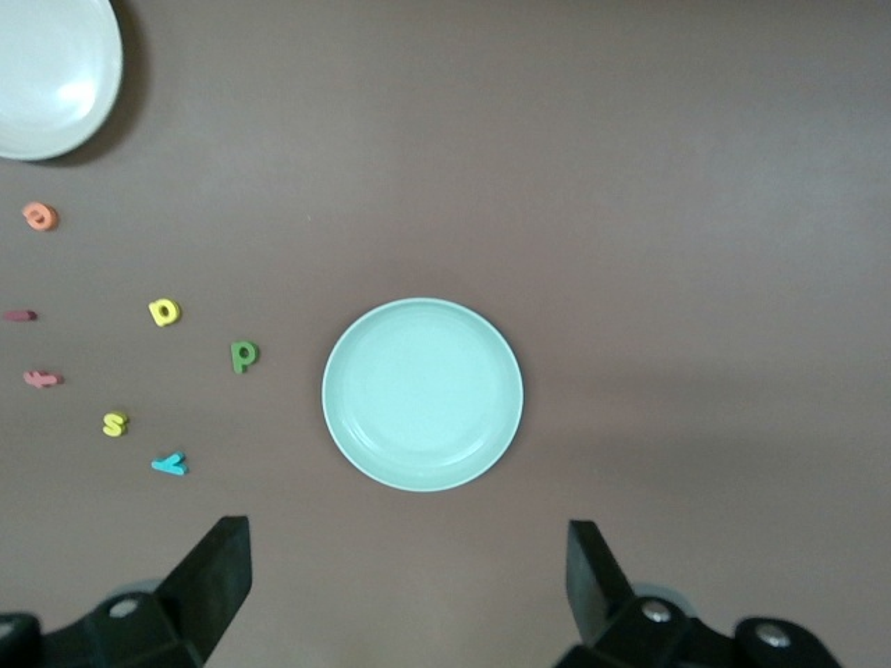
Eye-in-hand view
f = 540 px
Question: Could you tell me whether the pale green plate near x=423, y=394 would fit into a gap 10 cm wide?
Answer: no

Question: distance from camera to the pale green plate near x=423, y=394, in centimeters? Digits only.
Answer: 55.2

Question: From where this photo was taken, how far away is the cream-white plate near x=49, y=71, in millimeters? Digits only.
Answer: 511

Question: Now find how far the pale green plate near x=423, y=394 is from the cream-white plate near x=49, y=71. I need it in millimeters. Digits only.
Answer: 476

